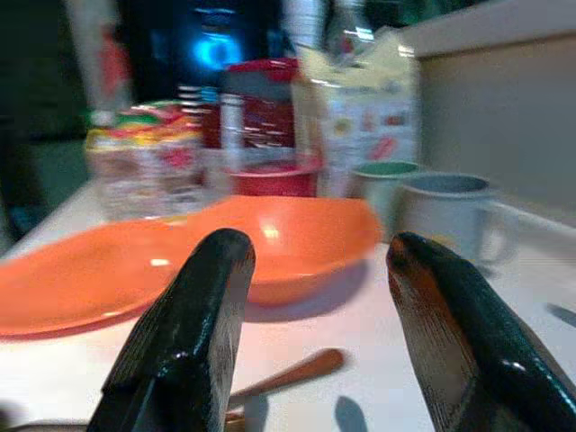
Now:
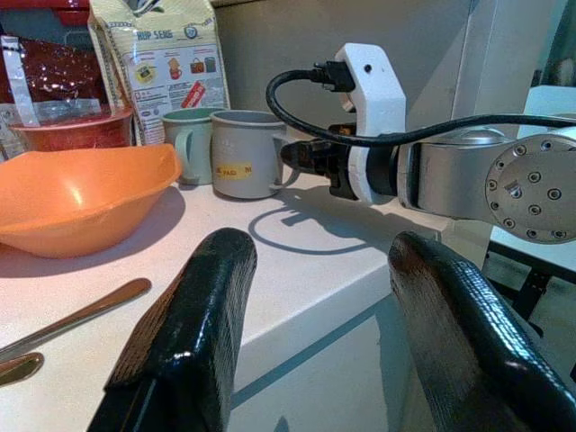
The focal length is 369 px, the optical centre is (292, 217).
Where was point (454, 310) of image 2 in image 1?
on the gripper
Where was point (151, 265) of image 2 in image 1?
[343, 336]
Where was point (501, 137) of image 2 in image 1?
out of view
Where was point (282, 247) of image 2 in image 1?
hidden
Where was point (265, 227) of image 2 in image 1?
hidden
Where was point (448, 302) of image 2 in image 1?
on the gripper
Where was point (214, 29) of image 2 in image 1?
[412, 81]
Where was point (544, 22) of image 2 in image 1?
out of view
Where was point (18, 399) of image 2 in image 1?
out of view
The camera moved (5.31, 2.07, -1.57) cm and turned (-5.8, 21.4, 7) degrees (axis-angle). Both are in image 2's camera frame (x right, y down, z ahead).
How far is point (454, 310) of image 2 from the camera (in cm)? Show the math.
In image 1: it moves with the camera, so can't triangulate
Estimated depth ≈ 6.7 cm
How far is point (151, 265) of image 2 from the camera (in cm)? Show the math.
In image 1: (343, 336)
Lens distortion: small
With the camera's turn undone = (343, 336) rotated by (5.8, -21.4, -7) degrees = (216, 298)
Parallax in x = 216 - 151 = 65 px
Pixels from centre = 216 - 292 = -76 px
Depth = (focal length · move right - pixels from centre · move ahead) / parallax = (369 · 5.31 - (-76) · (-1.57)) / 65 = (1959.39 - 119.32) / 65 = 1840.07 / 65 = 28.3 cm
